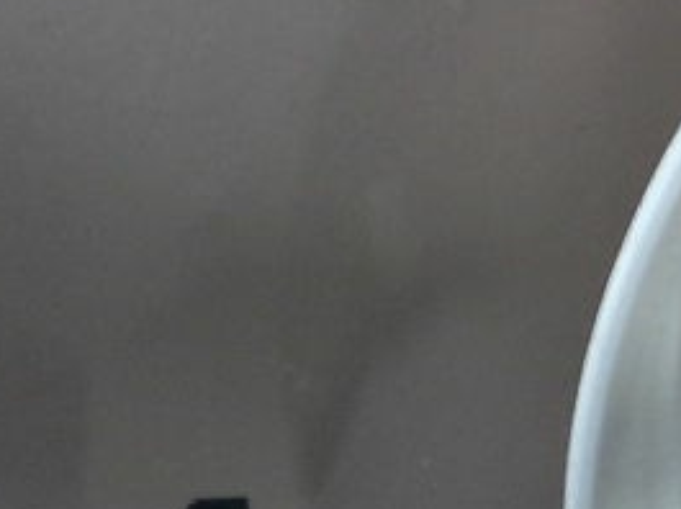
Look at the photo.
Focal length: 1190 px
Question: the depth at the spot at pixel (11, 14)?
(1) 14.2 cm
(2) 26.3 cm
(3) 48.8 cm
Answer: 1

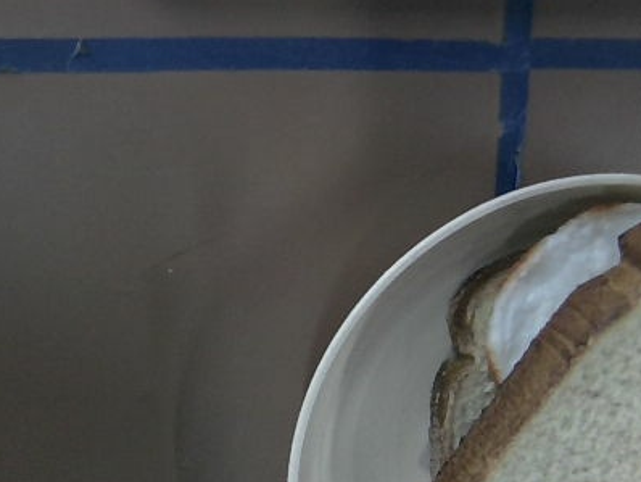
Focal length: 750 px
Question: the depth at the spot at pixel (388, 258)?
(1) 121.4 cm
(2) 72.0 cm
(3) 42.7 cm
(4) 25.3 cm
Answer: 4

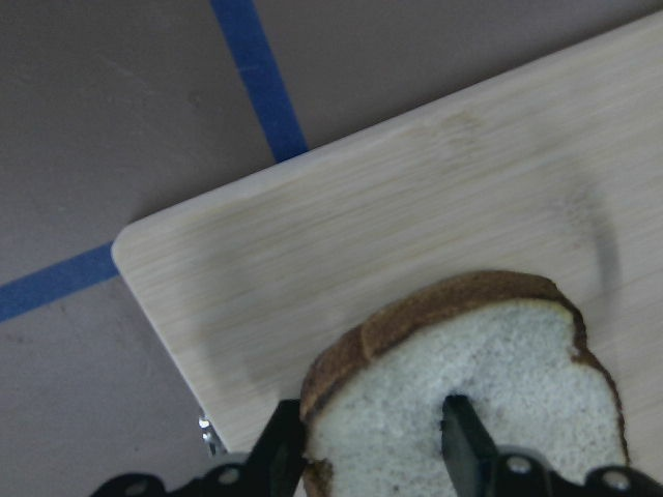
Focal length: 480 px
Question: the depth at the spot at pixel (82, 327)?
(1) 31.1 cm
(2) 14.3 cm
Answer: 2

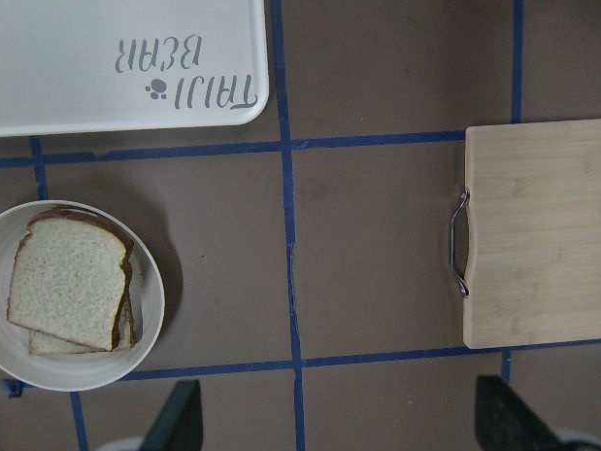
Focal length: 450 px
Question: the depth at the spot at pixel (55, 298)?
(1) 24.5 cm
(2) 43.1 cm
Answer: 2

